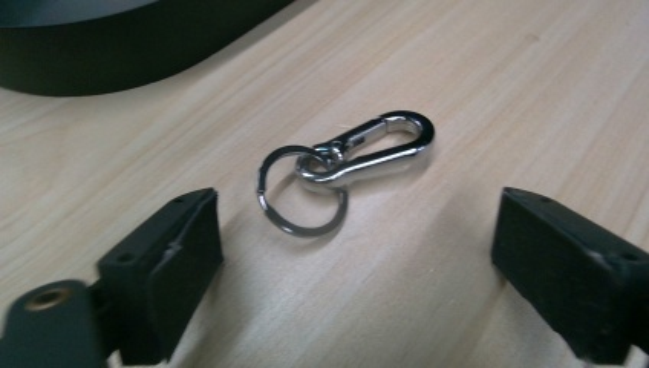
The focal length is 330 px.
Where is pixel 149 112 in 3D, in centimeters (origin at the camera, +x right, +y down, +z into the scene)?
(-6.7, -2.7, 12.6)

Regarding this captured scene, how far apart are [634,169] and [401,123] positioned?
8.4 centimetres

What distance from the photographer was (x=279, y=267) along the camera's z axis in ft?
0.327

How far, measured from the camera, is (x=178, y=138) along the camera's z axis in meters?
0.121

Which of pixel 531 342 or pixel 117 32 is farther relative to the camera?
pixel 117 32

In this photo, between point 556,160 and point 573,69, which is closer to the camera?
point 556,160

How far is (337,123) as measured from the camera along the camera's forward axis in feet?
0.411

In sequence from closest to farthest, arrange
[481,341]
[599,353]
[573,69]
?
[599,353], [481,341], [573,69]

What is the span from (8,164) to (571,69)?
8.71 inches

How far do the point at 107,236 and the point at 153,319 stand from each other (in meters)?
0.058

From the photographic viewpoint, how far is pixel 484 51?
14.5 cm

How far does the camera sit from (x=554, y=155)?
12.0 centimetres

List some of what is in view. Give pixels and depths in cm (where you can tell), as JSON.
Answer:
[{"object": "dark split ring", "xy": [300, 192]}, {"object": "silver carabiner clip", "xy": [368, 147], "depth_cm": 12.1}]

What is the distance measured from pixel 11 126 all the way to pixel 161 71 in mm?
57

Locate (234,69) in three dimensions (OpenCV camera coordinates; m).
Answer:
(-0.037, -0.047, 0.137)

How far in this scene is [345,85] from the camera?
13.4 centimetres

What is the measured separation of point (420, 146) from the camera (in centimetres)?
11.0

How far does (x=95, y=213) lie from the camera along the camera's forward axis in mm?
107
